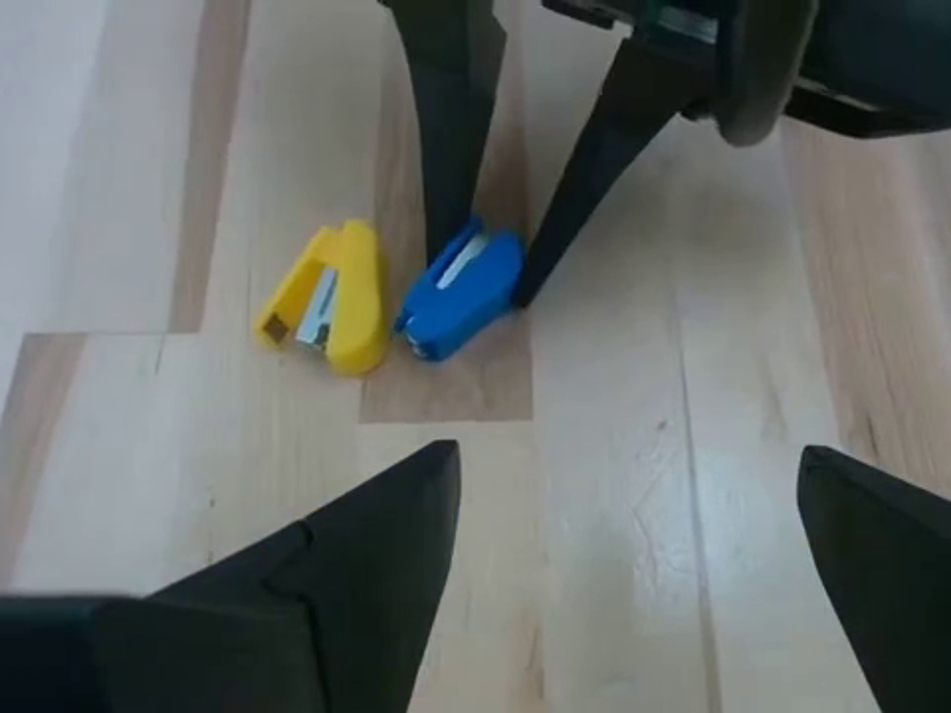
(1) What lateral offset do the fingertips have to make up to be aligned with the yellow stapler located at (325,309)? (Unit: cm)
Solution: 7.4 cm left
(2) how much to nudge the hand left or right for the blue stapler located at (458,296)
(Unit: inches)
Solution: 1.6 in left
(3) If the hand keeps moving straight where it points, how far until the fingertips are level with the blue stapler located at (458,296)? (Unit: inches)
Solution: 2.7 in
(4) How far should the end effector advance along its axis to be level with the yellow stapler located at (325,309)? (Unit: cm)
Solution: 6.4 cm
